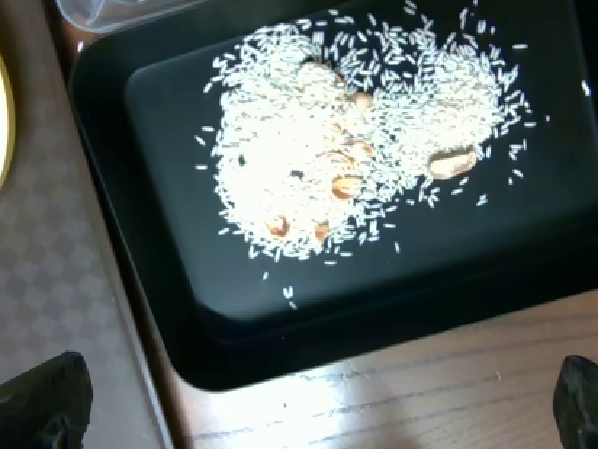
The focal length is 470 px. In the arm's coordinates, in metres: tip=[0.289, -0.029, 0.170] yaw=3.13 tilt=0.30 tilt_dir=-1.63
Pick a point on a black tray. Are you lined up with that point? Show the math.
Black tray: pixel (574, 230)
Going straight down, the gripper lands at: (313, 242)
Error right in the image ≈ 0.152 m
Error up in the image ≈ 0.007 m
Image right, in the arm's axes = (cos(yaw), sin(yaw)) = (cos(3.13), sin(3.13)) = (-1.000, 0.012)
Image up, in the arm's axes = (-sin(yaw), cos(yaw)) = (-0.012, -1.000)
Move = error right × image right + error up × image up = 0.152 × (-1.000, 0.012) + 0.007 × (-0.012, -1.000) = (-0.152, -0.005) m
New position = tip + move = (0.289, -0.029) + (-0.152, -0.005) = (0.137, -0.034) m
Distance to move = √((-0.152)² + (-0.005)²) = 0.152 m
Lined up (within 0.02 m)? 0.152 ≥ 0.02, so no
